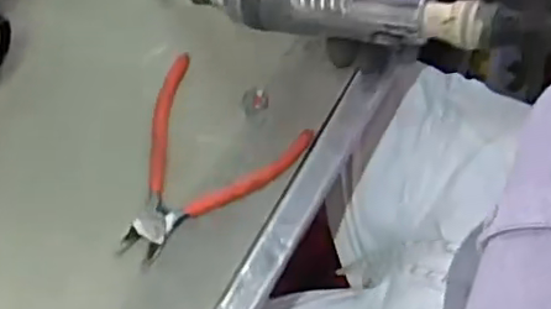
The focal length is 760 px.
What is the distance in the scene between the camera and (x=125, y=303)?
50.2cm

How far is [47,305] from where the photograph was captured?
0.500 m

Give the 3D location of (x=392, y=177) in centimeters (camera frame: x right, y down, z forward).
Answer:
(10.0, 1.9, 65.3)

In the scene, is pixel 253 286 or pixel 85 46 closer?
pixel 253 286

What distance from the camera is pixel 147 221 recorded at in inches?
20.06

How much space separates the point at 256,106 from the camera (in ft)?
1.793

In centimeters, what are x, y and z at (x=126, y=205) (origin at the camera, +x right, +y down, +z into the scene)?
(-10.4, 3.6, 53.1)

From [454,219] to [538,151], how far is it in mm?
211

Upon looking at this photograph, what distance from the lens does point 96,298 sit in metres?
0.502

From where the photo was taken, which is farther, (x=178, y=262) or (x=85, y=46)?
(x=85, y=46)

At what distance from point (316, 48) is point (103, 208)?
188mm

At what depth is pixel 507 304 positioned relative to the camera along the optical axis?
31.5 cm

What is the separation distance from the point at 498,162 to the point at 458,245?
0.079 metres

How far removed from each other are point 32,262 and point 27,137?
0.297 ft

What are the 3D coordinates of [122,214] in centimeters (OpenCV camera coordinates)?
(-10.6, 4.1, 52.7)

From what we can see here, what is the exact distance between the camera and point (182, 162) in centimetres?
53.2

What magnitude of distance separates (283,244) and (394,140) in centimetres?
18.9

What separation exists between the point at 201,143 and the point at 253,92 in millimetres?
54

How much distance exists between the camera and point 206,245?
1.684 feet

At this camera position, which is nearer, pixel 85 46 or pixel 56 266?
pixel 56 266

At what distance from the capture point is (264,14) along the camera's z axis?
1.706 ft
